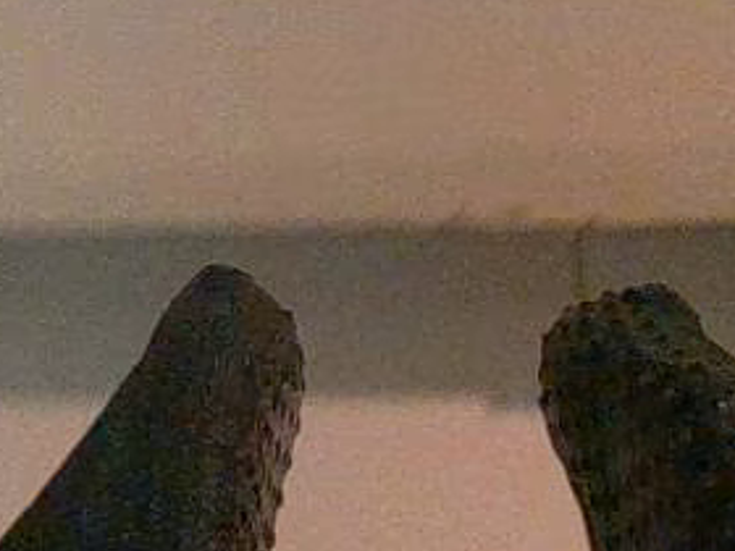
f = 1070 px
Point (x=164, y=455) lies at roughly 70 mm from the camera.
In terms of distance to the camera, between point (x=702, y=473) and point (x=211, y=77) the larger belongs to point (x=211, y=77).
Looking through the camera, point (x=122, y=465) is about 70 mm away.
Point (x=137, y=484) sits 68 mm from the camera.
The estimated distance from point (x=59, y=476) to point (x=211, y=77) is 413 mm.
